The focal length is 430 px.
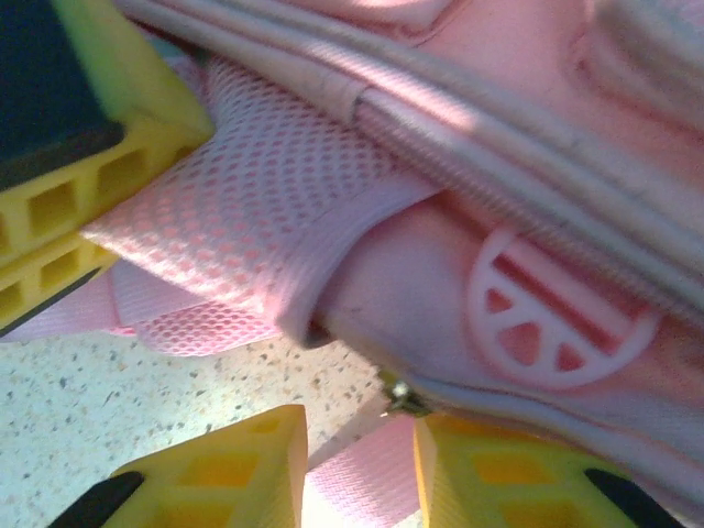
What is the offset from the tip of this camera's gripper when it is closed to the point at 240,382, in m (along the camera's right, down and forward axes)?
(-0.045, 0.010, 0.074)

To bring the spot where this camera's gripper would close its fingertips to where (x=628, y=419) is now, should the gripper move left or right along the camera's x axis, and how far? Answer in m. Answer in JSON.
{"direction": "right", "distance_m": 0.050}

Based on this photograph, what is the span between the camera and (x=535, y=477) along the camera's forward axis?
6.6cm

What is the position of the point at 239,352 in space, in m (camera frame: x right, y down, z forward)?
(-0.045, 0.033, 0.169)

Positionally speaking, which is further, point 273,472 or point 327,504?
point 327,504

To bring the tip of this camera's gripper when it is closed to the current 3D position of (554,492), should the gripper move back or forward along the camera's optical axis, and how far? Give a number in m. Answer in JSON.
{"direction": "back", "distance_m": 0.034}

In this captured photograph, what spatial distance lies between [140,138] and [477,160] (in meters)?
0.06

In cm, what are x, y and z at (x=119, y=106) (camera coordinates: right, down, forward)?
(-3.3, -2.3, 6.0)

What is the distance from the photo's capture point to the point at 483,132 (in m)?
0.08

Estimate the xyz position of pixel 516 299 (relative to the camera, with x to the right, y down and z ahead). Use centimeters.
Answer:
(3.1, 0.6, 8.2)

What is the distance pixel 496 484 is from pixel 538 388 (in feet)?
0.08

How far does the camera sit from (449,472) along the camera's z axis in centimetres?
6.4

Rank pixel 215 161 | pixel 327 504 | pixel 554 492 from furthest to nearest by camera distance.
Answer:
1. pixel 327 504
2. pixel 215 161
3. pixel 554 492

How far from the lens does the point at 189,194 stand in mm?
76

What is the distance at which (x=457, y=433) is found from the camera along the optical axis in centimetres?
7.6

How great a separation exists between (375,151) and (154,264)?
45mm

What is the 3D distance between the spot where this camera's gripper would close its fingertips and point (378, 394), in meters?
0.06

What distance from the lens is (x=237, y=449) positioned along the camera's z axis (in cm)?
7.2

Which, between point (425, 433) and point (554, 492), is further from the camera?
point (425, 433)

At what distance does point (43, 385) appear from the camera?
187 mm

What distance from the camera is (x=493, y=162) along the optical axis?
0.08m

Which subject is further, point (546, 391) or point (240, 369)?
point (240, 369)

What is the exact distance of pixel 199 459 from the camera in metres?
0.07

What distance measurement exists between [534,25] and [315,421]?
13.7 centimetres

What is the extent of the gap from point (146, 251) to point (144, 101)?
0.082 feet

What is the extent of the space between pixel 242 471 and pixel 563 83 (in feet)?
0.30

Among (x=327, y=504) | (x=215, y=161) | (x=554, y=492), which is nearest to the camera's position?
(x=554, y=492)
